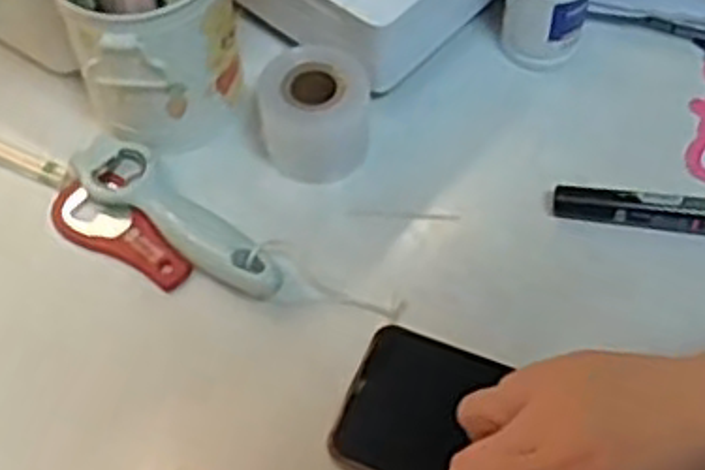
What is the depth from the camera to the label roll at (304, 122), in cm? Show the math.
Edges: (311, 45), (311, 184)
Physical size parallel to the image plane ≈ 7.8 cm
Size in the image = 184 - 45 = 139 px
Focal length ≈ 1050 px
Distance = focal length · physical size / size in the image = 1050 · 7.8 / 139 = 58.9 cm
